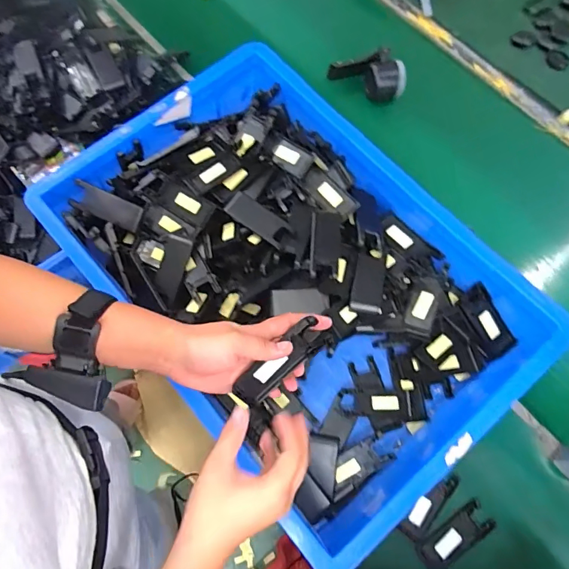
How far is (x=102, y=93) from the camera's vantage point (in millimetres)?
740

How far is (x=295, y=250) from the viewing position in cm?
60.9

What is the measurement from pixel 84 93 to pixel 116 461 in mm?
633

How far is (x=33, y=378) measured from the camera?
14.67 inches

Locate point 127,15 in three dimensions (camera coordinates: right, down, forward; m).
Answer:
(-0.332, -0.559, 0.923)

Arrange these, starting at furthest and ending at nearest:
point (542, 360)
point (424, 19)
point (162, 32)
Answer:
1. point (162, 32)
2. point (424, 19)
3. point (542, 360)

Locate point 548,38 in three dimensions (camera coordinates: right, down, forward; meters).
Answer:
(0.488, -0.456, 0.895)

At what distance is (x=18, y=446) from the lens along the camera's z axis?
0.832ft

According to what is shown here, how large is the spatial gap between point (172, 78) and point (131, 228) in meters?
0.327

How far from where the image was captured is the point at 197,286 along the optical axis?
1.955 ft

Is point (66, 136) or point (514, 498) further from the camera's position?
point (66, 136)

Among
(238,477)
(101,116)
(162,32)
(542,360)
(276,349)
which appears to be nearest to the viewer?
(238,477)

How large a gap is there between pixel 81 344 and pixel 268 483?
19.4cm

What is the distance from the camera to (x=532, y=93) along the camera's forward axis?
86.9cm

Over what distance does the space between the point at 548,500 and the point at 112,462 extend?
574 millimetres

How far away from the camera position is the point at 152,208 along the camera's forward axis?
620mm

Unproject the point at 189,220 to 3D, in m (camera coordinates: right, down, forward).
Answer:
(-0.138, -0.090, 0.620)

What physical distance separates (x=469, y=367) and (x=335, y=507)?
262 millimetres

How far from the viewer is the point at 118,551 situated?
1.259ft

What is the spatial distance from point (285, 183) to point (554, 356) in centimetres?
40.6

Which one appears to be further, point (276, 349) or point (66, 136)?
point (66, 136)

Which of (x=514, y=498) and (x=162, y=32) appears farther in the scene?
(x=162, y=32)

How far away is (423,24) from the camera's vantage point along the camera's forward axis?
91.3 centimetres
